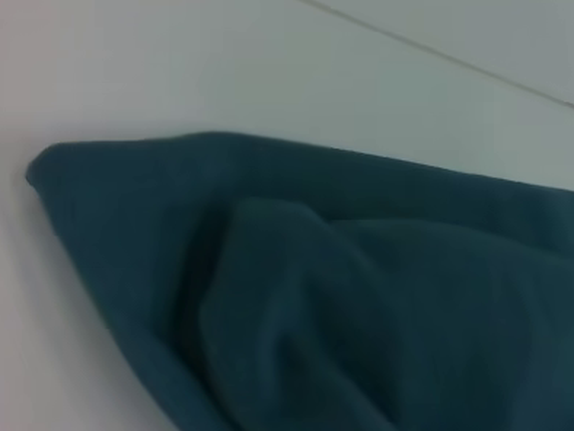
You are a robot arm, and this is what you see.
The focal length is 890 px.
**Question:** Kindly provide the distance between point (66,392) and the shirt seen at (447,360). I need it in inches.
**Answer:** Approximately 4.4 in

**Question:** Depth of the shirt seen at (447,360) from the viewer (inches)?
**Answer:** Approximately 10.2 in

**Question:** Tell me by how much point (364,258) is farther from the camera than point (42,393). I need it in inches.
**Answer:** Approximately 2.3 in

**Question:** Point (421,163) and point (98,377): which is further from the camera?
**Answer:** Point (421,163)

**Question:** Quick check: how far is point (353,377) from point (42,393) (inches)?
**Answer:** Approximately 3.2 in

